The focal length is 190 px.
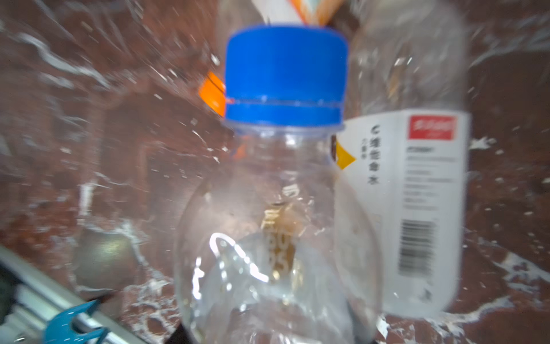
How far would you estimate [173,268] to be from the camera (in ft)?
0.663

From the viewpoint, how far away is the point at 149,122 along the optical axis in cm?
18.9

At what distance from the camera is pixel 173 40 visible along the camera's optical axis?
0.576ft

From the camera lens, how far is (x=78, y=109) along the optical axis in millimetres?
201

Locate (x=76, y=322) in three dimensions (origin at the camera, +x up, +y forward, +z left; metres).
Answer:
(-0.166, 0.229, 0.229)

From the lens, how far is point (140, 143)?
0.633 feet

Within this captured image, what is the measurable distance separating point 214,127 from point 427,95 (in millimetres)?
153

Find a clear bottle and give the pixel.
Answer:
[276,238]

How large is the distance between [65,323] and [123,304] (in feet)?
0.247

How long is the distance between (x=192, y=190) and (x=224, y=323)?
13.7cm

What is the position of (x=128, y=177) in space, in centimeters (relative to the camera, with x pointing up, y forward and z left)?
(-0.4, 19.9, 14.4)

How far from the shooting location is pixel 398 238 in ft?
0.322

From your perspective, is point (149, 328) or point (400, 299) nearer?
point (400, 299)

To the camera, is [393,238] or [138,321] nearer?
[393,238]

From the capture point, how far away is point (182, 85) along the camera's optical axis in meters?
0.179

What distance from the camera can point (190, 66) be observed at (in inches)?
6.91

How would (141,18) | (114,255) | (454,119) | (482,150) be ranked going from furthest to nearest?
(114,255) > (141,18) > (482,150) > (454,119)

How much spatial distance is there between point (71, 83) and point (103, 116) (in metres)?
0.048
